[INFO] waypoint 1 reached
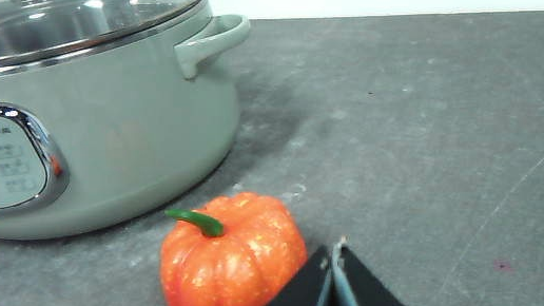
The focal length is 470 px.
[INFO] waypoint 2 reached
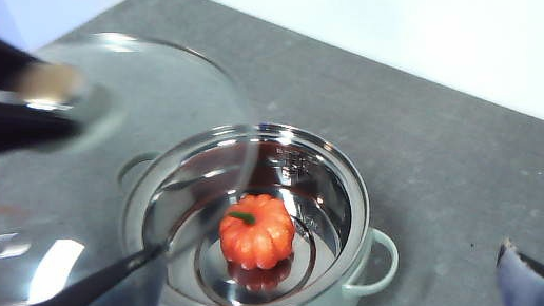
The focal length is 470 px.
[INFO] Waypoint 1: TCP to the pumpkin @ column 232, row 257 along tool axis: 10 cm
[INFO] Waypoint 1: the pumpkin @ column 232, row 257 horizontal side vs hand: left
